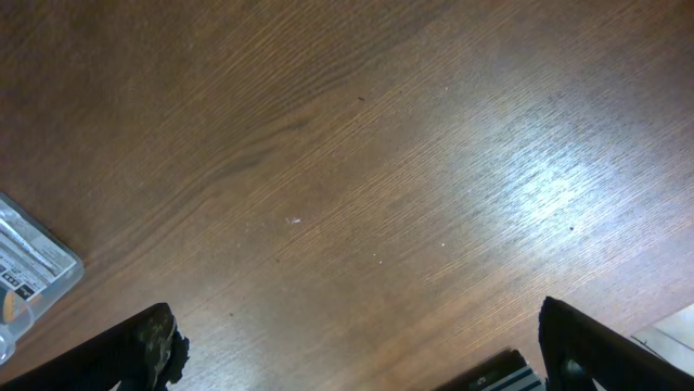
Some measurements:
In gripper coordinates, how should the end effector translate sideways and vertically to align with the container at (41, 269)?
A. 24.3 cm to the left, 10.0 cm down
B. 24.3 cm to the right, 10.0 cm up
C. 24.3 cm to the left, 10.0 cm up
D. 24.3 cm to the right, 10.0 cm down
A
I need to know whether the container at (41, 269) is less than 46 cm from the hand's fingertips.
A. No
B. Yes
B
